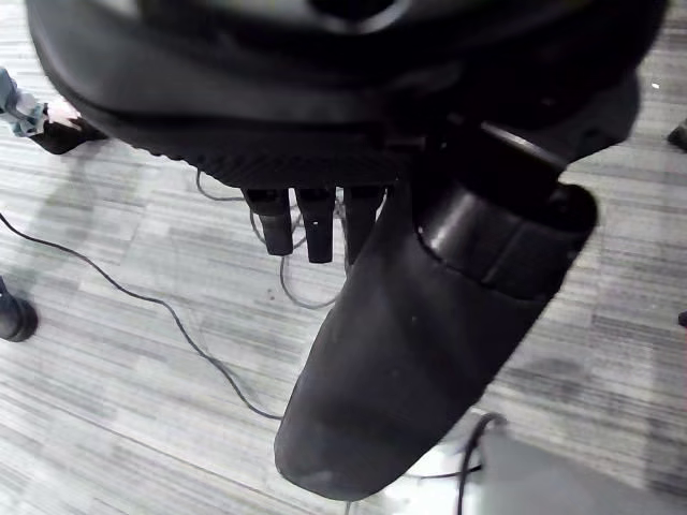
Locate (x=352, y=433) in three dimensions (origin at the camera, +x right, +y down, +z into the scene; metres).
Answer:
(-0.001, 0.042, 0.083)

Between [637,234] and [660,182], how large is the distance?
0.12 meters

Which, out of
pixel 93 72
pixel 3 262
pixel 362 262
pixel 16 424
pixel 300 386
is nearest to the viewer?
pixel 93 72

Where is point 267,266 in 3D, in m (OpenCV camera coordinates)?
(-0.193, -0.010, 0.685)

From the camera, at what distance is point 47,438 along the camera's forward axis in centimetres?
65.2

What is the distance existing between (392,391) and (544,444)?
58.2 cm

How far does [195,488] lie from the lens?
0.58 meters

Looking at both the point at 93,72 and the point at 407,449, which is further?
the point at 407,449

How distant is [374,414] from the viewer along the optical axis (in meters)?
0.08

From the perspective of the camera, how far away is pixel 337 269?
2.166ft

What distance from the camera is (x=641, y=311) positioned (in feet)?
1.79

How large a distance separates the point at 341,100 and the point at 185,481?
2.451ft

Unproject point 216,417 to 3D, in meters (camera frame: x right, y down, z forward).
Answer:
(-0.269, 0.278, 0.613)

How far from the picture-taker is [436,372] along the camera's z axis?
0.07m

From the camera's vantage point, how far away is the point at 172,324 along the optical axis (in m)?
0.68

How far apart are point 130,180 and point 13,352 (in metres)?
0.47

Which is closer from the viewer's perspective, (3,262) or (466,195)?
(466,195)

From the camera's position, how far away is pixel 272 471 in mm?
570

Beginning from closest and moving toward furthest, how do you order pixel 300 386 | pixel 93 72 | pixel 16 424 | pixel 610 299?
pixel 93 72 → pixel 300 386 → pixel 610 299 → pixel 16 424

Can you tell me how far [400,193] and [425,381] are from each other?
1.55 inches

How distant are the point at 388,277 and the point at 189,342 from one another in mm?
712

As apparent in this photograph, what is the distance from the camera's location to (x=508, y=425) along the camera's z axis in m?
0.53

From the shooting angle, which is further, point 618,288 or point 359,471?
point 618,288
